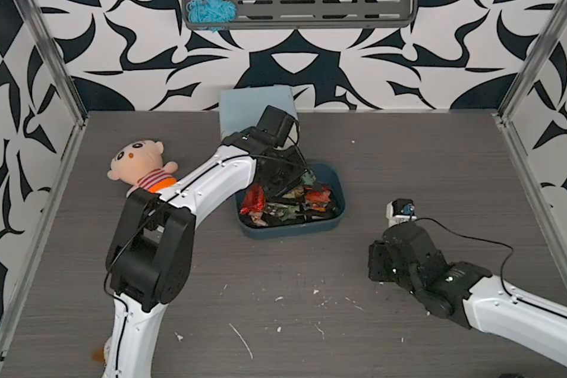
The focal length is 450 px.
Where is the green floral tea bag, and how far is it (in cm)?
(294, 212), 96.9 cm
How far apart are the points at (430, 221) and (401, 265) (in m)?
0.126
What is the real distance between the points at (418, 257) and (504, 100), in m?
0.781
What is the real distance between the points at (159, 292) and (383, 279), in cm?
41.2
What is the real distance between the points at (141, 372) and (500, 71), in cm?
108.6
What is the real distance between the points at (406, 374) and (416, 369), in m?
0.020
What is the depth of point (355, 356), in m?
0.831
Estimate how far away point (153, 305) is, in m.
0.562
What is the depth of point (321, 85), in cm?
121.2
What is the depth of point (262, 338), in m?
0.855
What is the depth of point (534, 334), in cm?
52.2
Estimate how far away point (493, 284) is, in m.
0.593
